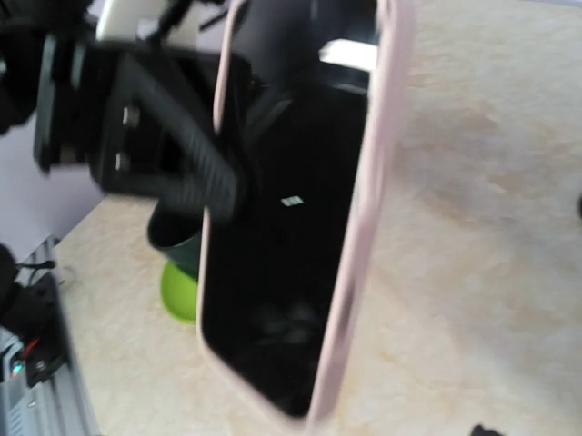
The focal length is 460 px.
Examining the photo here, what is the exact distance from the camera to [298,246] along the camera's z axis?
14.3 centimetres

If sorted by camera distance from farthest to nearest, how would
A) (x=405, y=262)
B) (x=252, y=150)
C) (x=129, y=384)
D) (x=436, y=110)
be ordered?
(x=436, y=110) → (x=129, y=384) → (x=405, y=262) → (x=252, y=150)

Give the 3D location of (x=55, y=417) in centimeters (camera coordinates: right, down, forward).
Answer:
(-25.3, 21.9, 45.4)

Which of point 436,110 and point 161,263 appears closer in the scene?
point 436,110

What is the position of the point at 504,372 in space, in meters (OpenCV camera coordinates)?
(0.142, 0.101, 0.278)

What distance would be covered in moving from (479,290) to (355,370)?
0.110 meters

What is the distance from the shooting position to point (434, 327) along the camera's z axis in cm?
32.5

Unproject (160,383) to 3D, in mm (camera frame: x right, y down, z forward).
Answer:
(-120, 157, 418)

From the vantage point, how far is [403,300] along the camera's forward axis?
0.353 m

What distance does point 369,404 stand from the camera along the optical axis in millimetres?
311

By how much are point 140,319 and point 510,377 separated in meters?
0.376

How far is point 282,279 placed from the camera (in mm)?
150

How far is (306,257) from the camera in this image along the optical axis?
0.460 ft

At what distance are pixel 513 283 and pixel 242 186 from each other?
0.809ft

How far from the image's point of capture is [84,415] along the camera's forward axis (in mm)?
438

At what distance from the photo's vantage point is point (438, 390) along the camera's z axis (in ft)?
0.962

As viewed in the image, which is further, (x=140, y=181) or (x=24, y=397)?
(x=24, y=397)

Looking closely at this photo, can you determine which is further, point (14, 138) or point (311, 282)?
point (14, 138)

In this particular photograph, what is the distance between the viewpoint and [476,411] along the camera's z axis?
0.892 feet

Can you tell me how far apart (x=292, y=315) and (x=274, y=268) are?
1.7 cm

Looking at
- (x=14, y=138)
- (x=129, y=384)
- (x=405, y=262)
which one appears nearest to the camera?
(x=405, y=262)

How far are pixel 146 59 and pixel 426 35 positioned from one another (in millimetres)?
503

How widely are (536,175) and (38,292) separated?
0.654 meters
